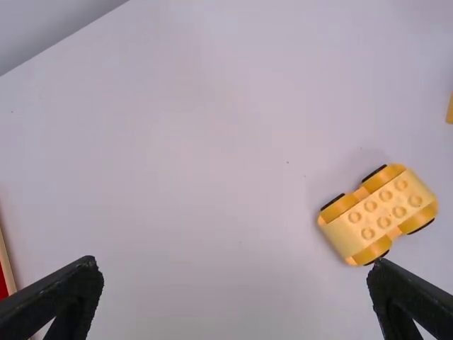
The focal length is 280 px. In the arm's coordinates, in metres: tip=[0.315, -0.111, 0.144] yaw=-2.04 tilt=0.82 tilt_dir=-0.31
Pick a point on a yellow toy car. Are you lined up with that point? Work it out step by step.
Yellow toy car: pixel (392, 205)
Spot straight below the gripper: (265, 273)
Error right in the image ≈ 0.108 m
Error up in the image ≈ 0.052 m
Image right, in the arm's axes = (cos(yaw), sin(yaw)) = (cos(-2.04), sin(-2.04)) = (-0.452, -0.892)
Image up, in the arm's axes = (-sin(yaw), cos(yaw)) = (0.892, -0.452)
Move = error right × image right + error up × image up = 0.108 × (-0.452, -0.892) + 0.052 × (0.892, -0.452) = (-0.002, -0.120) m
Goal = tip + move = (0.315, -0.111) + (-0.002, -0.120) = (0.313, -0.231) m
Length of the move = √((-0.002)² + (-0.120)²) = 0.120 m
Lined up (within 0.02 m)? 0.120 ≥ 0.02, so no
